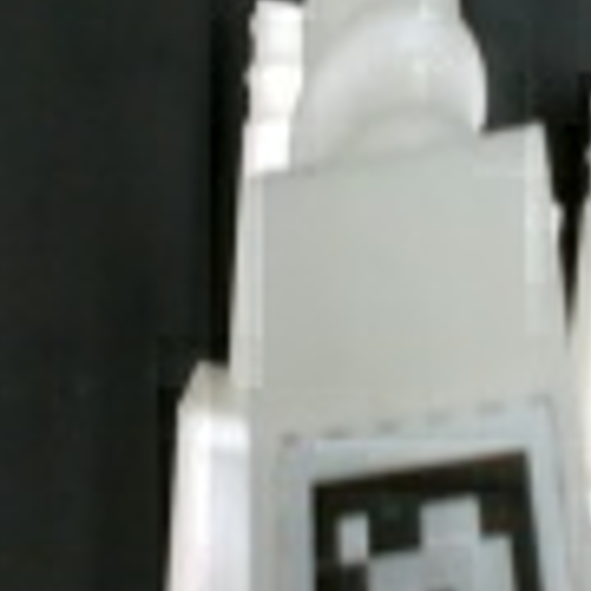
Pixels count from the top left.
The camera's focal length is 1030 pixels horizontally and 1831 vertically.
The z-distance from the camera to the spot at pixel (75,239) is 9.0 inches.
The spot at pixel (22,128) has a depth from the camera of 8.9 inches.
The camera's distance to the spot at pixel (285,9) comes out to 8.4 inches.
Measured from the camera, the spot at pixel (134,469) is 9.1 inches away.
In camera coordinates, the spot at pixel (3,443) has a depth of 9.1 inches.
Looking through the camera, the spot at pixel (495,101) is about 8.8 inches away.
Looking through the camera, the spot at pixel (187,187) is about 8.9 inches away.
